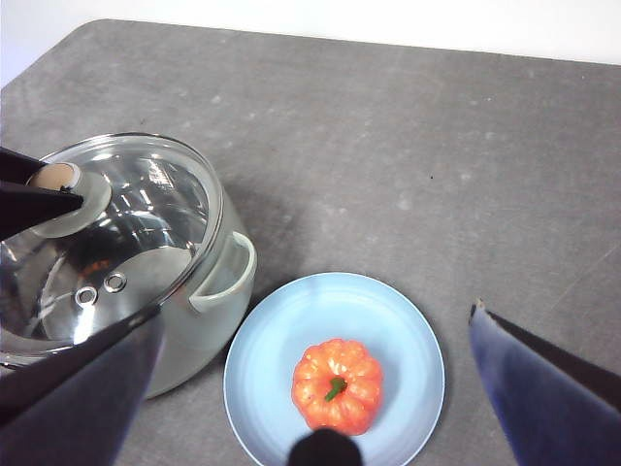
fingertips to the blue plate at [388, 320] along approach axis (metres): 0.26
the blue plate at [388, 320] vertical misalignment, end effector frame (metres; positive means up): -0.17
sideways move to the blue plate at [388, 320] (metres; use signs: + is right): +0.07
